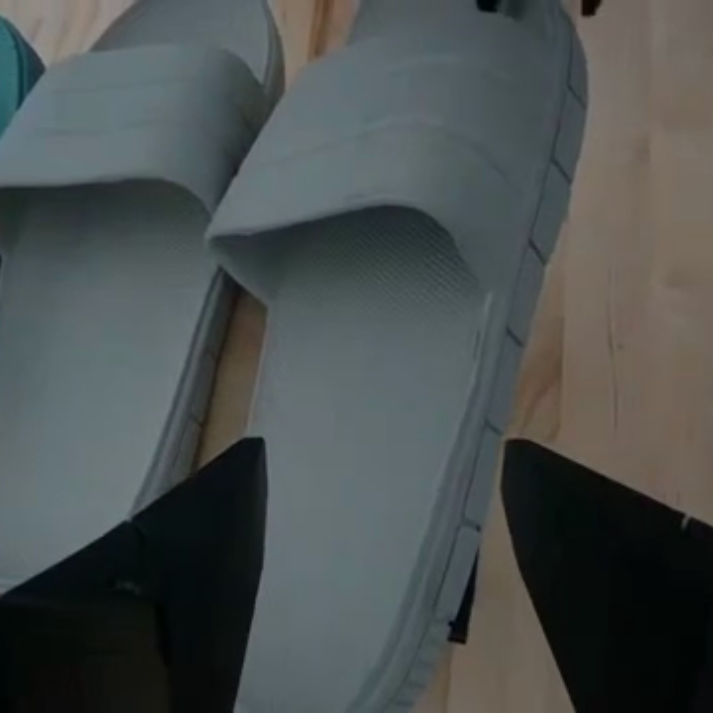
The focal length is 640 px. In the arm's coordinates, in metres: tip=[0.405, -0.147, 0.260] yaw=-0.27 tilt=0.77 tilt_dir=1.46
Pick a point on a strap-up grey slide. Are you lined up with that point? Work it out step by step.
Strap-up grey slide: at (121, 147)
Spot straight below the gripper: (423, 591)
Gap right in the picture ≈ -0.089 m
Gap up in the picture ≈ 0.130 m
Picture right, in the arm's axes = (cos(yaw), sin(yaw)) = (cos(-0.27), sin(-0.27)) = (0.964, -0.267)
Picture up, in the arm's axes = (-sin(yaw), cos(yaw)) = (0.267, 0.964)
Move = gap right * picture right + gap up * picture up = -0.089 * (0.964, -0.267) + 0.130 * (0.267, 0.964) = (-0.051, 0.149) m
Goal = tip + move = (0.405, -0.147) + (-0.051, 0.149) = (0.354, 0.002) m
Distance to move = sqrt((-0.051)^2 + 0.149^2) = 0.157 m
Lined up (within 0.02 m)? 0.157 >= 0.02, so no
